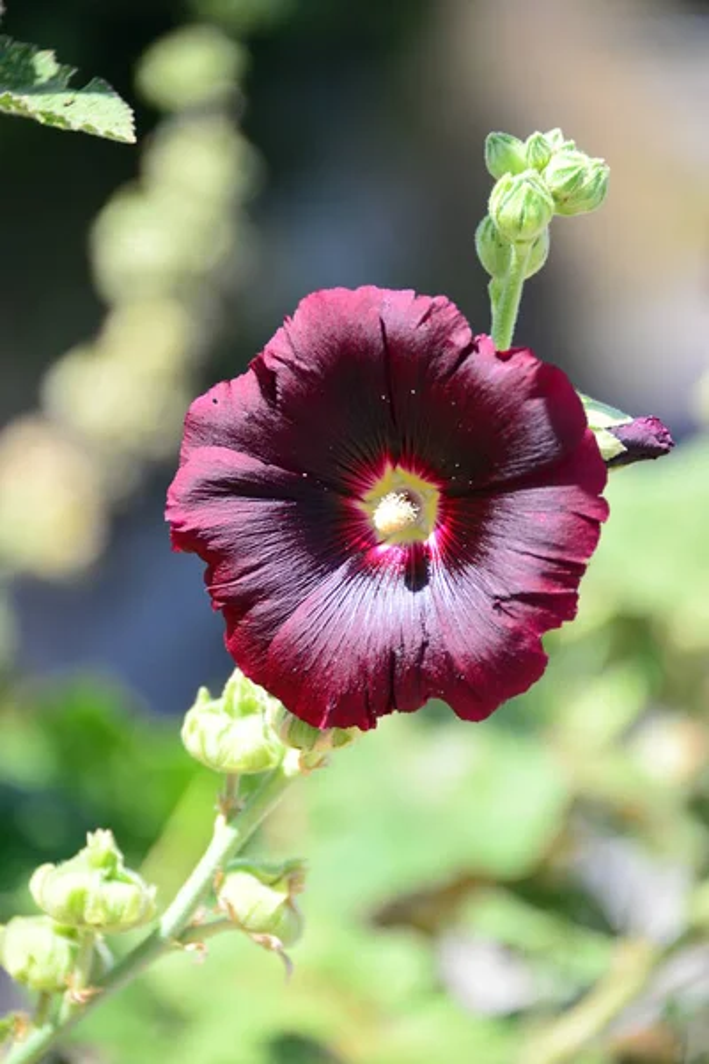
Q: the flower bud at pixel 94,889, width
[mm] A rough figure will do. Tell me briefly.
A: I'd say 28 millimeters.
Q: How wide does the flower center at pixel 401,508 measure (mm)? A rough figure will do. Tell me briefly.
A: The flower center at pixel 401,508: about 17 millimeters.
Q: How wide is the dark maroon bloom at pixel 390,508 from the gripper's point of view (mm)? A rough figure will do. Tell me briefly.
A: 93 millimeters
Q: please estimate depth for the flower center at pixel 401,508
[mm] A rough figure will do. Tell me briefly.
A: It's 485 millimeters away.
